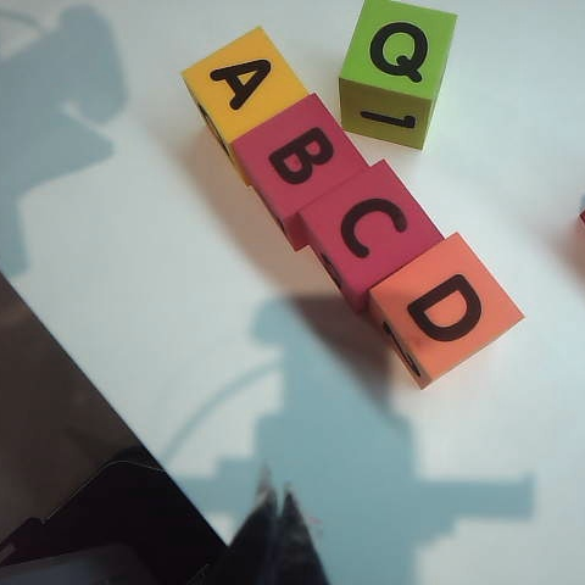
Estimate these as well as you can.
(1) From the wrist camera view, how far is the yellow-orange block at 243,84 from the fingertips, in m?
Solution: 0.239 m
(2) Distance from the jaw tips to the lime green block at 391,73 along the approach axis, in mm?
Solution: 235 mm
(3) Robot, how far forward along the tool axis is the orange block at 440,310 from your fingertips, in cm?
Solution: 14.6 cm
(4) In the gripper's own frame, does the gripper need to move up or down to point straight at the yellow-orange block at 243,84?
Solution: up
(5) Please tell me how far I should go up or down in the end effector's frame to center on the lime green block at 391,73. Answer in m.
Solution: up by 0.029 m
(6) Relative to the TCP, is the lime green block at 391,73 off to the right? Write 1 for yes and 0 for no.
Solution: 1
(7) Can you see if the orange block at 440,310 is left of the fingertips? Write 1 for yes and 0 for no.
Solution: 0
